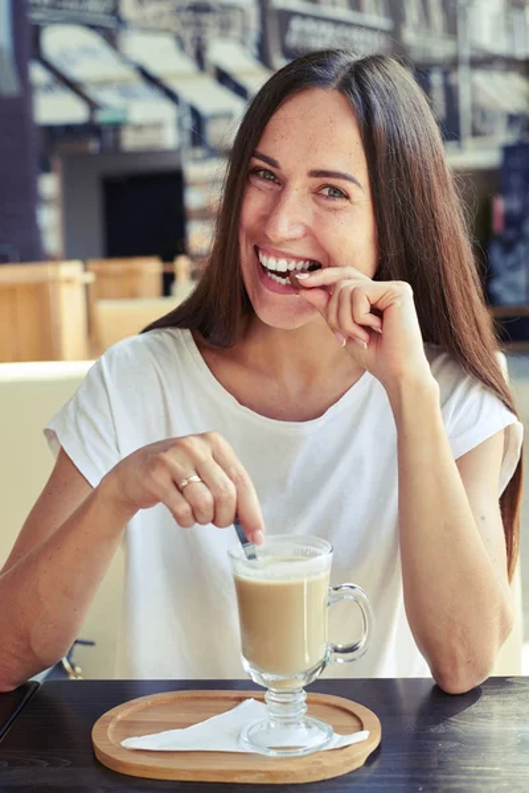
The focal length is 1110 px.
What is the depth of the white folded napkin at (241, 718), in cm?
106.3
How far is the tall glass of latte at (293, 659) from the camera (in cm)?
106.6
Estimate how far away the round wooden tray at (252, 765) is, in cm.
104.4
